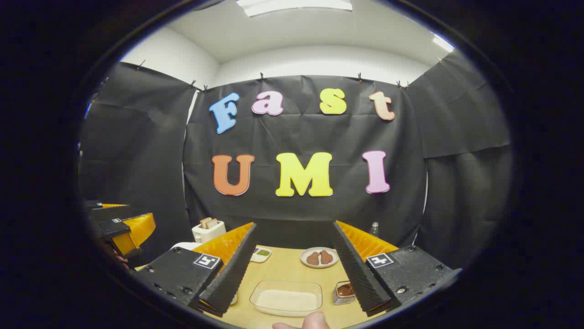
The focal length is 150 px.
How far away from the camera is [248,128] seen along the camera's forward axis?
0.931 m

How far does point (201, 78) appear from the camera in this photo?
1128mm

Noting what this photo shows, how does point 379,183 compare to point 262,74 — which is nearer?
point 379,183

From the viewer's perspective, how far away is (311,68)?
1.139 m

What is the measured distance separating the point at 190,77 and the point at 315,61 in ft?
4.601

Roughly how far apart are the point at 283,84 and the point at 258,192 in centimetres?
93.1

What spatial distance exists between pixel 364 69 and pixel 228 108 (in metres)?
1.396

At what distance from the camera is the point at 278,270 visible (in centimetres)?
50.3

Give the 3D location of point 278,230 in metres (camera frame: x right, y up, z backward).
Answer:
(-0.087, -0.436, -0.827)

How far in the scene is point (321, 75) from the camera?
1007mm

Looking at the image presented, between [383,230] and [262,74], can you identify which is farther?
[262,74]

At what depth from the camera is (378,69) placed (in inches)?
41.12

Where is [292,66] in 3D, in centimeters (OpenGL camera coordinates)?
(0.0, 117.7, -117.7)

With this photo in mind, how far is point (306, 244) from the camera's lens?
31.23 inches

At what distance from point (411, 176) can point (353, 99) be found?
771 millimetres

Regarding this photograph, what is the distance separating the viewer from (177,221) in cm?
73.1

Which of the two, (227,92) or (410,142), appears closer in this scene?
(410,142)
